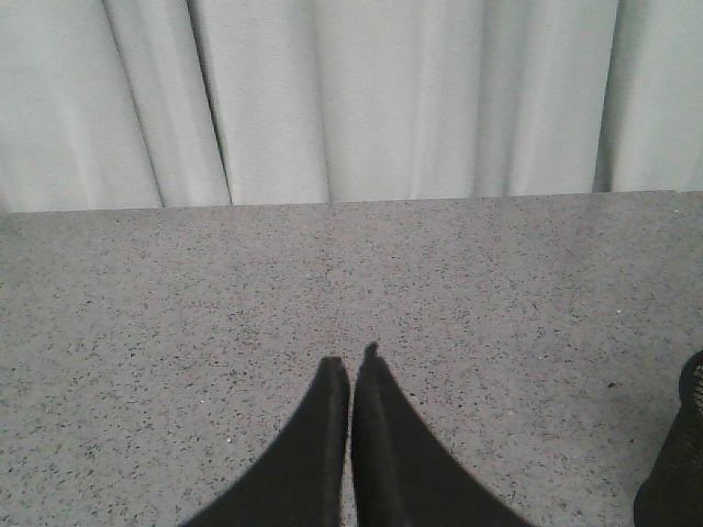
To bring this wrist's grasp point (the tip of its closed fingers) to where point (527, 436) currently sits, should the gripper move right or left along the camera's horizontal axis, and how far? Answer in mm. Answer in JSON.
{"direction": "right", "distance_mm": 107}

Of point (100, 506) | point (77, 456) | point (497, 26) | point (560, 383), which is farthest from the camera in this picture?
point (497, 26)

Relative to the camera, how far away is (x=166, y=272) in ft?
1.571

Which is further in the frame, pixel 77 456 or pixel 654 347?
pixel 654 347

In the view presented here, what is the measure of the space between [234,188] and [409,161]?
186mm

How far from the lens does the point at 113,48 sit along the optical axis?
49.4cm

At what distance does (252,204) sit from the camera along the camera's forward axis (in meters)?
0.580

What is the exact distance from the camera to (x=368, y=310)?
1.423 feet

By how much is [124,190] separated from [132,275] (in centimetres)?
12.7

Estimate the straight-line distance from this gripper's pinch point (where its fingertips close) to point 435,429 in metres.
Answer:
0.242

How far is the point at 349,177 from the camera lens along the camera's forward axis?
1.957 ft

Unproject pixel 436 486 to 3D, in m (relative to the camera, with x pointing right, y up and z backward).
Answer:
(0.011, -0.031, -0.069)

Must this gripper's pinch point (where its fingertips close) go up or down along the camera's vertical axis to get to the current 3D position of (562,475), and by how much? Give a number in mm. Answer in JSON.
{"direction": "down", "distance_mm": 100}

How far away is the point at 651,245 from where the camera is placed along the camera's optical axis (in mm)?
511

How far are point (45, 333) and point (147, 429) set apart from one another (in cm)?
13.8

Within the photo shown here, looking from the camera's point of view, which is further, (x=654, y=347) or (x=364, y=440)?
(x=654, y=347)

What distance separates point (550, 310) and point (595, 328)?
0.035m

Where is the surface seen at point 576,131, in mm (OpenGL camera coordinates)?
(232, 115, -565)

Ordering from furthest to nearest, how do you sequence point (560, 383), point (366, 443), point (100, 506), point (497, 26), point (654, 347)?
point (497, 26), point (654, 347), point (560, 383), point (100, 506), point (366, 443)

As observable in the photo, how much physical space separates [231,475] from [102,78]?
1.240 ft

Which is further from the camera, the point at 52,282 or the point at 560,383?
the point at 52,282

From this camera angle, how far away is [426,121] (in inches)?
21.29

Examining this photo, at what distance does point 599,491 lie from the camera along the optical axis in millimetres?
303

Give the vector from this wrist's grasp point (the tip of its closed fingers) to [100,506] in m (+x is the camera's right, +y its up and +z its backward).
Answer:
(-0.137, -0.111, -0.181)

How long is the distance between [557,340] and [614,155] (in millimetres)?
291

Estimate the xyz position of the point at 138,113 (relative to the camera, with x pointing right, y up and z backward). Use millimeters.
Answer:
(-207, 125, -530)

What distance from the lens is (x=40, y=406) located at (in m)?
0.355
